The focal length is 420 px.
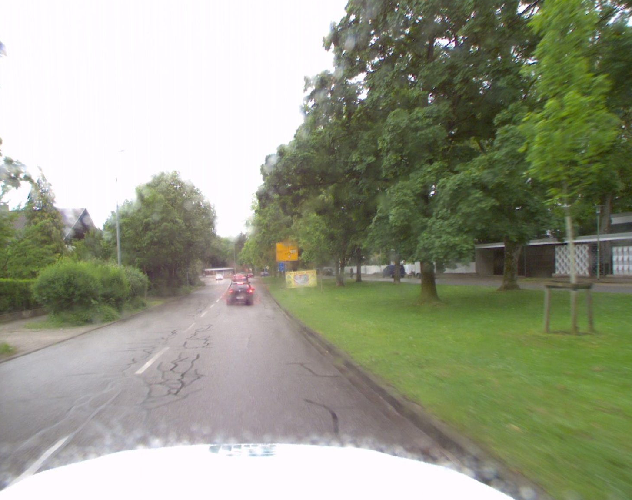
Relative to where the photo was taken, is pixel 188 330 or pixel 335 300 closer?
pixel 188 330

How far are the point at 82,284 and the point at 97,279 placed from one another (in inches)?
37.0

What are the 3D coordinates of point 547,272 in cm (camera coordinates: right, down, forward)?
(1962, 213, 4153)

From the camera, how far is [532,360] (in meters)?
7.20

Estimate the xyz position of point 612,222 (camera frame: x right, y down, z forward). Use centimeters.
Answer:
(2338, -198, 3996)

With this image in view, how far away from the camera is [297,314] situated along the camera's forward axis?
54.4 feet

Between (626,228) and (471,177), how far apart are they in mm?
34838

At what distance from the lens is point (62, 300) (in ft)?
52.8

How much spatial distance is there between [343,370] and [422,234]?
26.9 ft

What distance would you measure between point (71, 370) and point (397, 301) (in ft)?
50.5

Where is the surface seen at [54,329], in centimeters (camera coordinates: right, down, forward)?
(-1004, 297, 1443)

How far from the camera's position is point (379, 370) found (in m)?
6.59

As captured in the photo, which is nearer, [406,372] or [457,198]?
[406,372]

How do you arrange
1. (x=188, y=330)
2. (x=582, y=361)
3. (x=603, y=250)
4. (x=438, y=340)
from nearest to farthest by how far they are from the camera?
1. (x=582, y=361)
2. (x=438, y=340)
3. (x=188, y=330)
4. (x=603, y=250)

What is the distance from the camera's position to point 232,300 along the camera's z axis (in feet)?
84.1

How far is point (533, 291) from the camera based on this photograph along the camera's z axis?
72.5 feet

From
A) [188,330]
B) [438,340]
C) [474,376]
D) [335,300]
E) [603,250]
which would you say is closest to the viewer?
[474,376]

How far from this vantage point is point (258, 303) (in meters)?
27.1

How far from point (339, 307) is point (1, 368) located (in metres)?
13.3

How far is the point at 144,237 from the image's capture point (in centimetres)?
3502

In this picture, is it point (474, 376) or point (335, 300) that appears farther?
point (335, 300)

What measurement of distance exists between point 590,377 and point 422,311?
10.1 meters

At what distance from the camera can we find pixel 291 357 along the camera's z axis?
27.6ft
